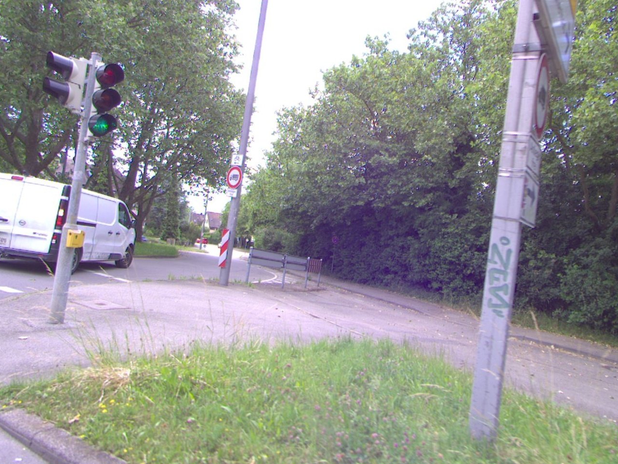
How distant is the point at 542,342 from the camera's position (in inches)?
489

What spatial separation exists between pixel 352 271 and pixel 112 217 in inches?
645

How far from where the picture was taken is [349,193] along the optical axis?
22.8m

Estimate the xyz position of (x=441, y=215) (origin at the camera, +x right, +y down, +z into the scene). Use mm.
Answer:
(5809, -673, 20275)

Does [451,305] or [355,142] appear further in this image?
[355,142]

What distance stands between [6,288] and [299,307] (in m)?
5.69

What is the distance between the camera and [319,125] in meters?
23.9

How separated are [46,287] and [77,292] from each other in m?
1.04

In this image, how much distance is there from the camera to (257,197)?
56602 mm

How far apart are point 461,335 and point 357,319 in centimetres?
284

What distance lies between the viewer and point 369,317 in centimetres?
1290

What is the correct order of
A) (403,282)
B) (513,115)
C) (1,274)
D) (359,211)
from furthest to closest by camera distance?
(359,211), (403,282), (1,274), (513,115)

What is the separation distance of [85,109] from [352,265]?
72.8ft

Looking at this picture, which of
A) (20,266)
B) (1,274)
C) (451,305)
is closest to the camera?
(1,274)

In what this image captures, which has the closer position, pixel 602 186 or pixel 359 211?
pixel 602 186

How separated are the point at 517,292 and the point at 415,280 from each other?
18907 mm

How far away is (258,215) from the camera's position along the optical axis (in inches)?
2267

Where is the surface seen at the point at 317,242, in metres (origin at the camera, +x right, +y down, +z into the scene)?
(0.68, 0.72, 32.46)

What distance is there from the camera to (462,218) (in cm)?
1998

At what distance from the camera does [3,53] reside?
1483 centimetres

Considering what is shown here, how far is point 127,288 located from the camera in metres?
10.2

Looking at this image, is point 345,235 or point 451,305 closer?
point 451,305

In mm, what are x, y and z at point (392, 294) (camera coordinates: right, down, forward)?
(3873, 2744, 21463)
